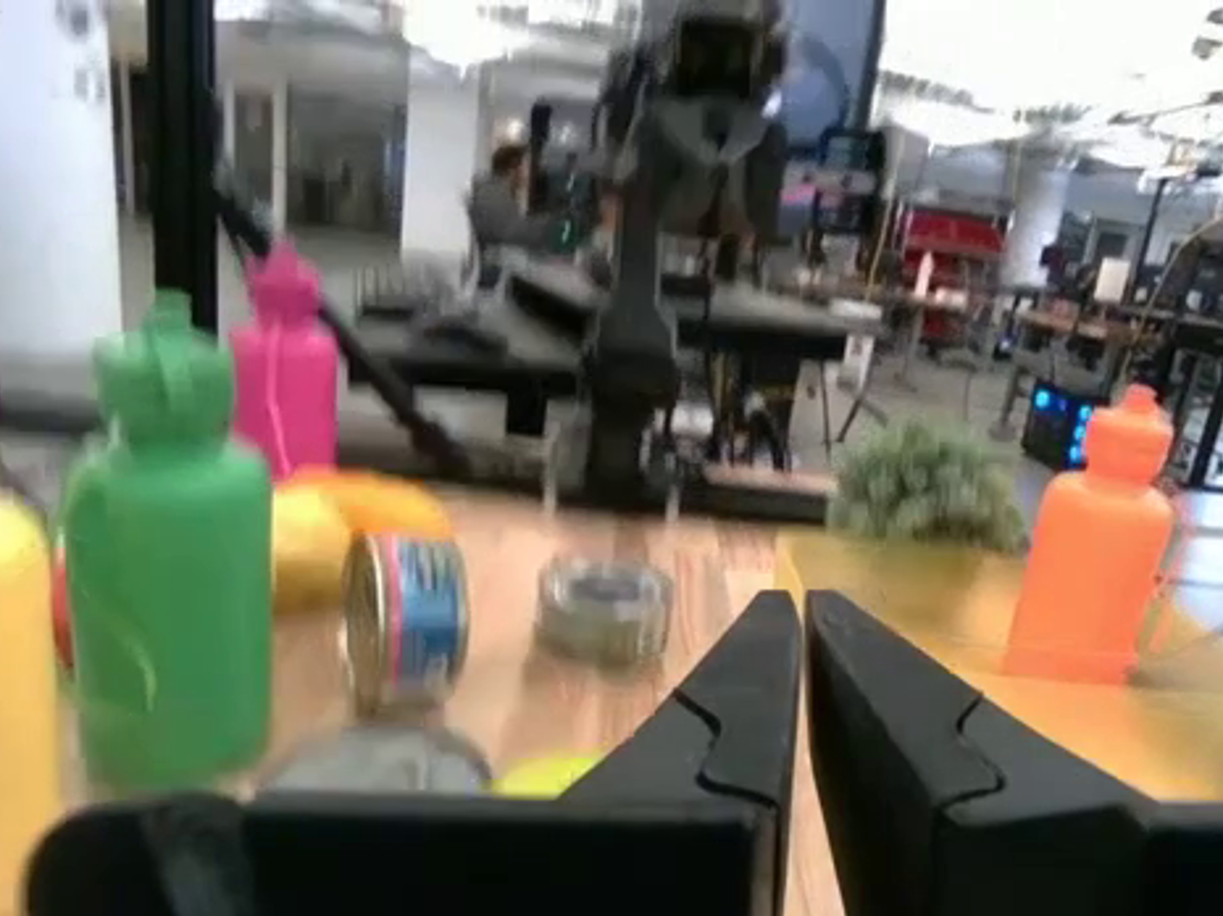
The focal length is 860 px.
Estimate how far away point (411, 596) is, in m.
0.404
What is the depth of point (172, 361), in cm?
31.3
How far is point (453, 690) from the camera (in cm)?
45.5
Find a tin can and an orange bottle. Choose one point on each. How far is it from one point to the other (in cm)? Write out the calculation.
Tin can: at (406, 577), depth ~ 40.8 cm
Orange bottle: at (1105, 514), depth ~ 49.4 cm
Difference in the image plane ~ 37.4 cm
Depth difference = 49.4 - 40.8 = 8.6 cm
Distance = sqrt(difference in the image plane**2 + depth difference**2) = sqrt(37.4**2 + 8.6**2) = 38.4 cm
